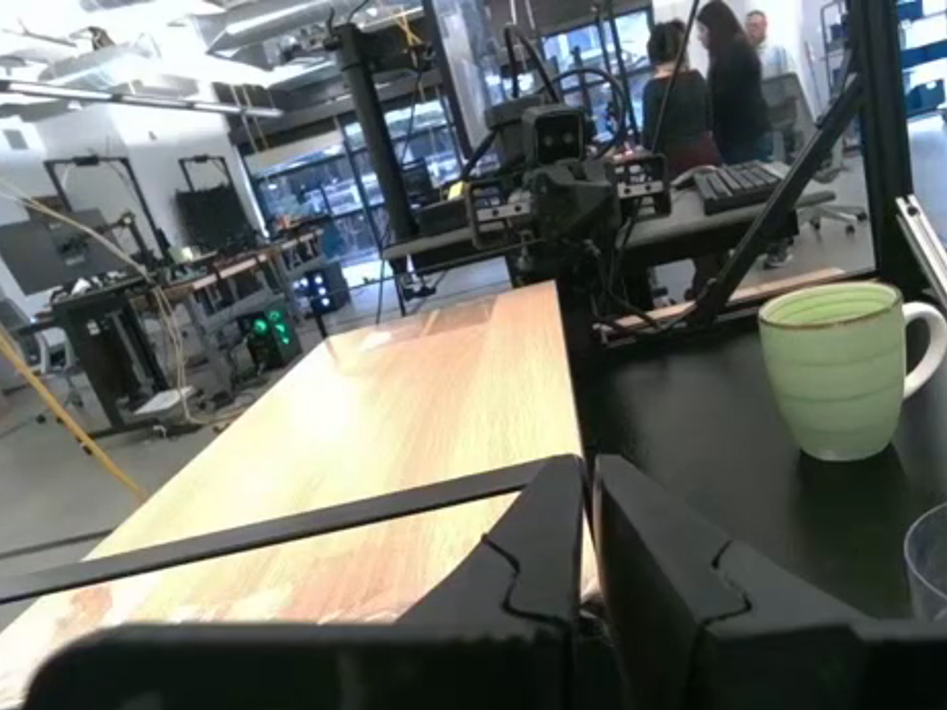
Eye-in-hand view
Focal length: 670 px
> I need to line up with the cup located at column 833, row 326. How far sideways (centimeters)? Answer in JSON. Positive means right.
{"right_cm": 17.4}
> Tell me the along-axis distance from the gripper's tips to the cup located at column 833, row 326. Measure in centimeters. Answer in JSON.
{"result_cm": 28.9}
